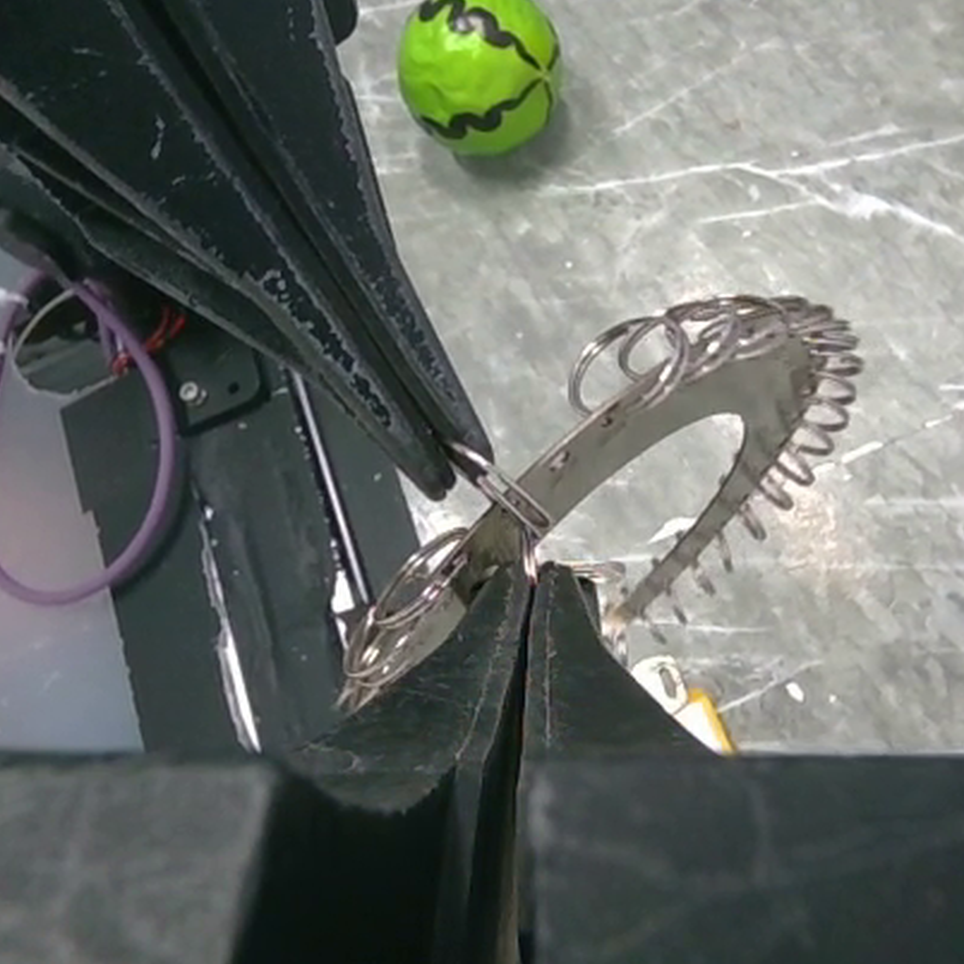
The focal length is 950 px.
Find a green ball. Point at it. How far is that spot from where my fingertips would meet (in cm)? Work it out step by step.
Where the fingertips would meet: at (533, 585), depth ≈ 14.9 cm
Green ball: at (478, 46), depth ≈ 43.9 cm
Ahead = object depth − fingertip depth = 43.9 − 14.9 = 29.0 cm
Right of the fingertips ≈ -3.6 cm
Down from the fingertips ≈ -21.5 cm
Total distance = √(ahead² + right² + down²) = √(29.0² + (-3.6)² + (-21.5)²) = 36.3 cm
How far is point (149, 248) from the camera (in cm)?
14.6
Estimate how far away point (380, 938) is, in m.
0.050
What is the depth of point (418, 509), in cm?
45.7
